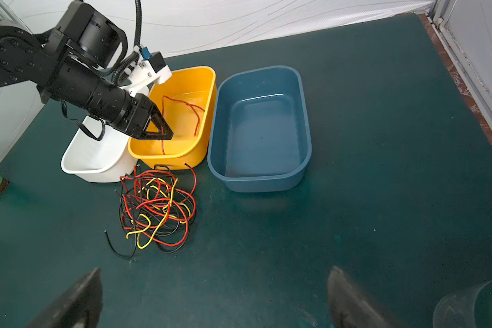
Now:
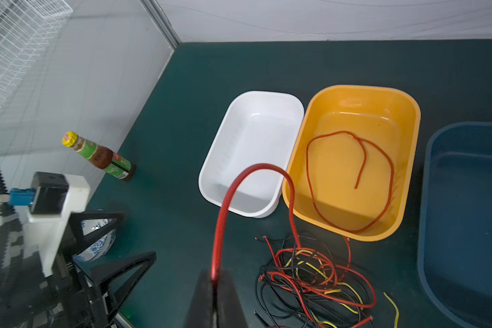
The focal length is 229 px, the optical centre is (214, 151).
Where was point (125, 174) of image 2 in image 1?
out of view
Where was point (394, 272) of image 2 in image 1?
[211, 183]
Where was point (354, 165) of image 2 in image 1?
[189, 124]
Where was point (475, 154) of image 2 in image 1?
[254, 97]
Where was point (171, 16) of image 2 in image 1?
hidden
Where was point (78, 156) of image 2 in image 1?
out of view
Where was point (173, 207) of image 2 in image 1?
[45, 202]
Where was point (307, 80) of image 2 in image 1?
hidden
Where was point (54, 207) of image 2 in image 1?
moved
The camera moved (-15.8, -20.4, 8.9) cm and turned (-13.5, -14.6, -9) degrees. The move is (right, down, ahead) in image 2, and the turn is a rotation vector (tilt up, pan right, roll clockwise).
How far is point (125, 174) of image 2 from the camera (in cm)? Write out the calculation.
Match in image 1: out of view, so can't triangulate
Depth by eye ≈ 62.9 cm
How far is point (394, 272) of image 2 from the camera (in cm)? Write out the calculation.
Match in image 1: (211, 183)
Lens distortion: small, but non-square pixels can throw off triangulation
Depth by eye ≈ 33.2 cm
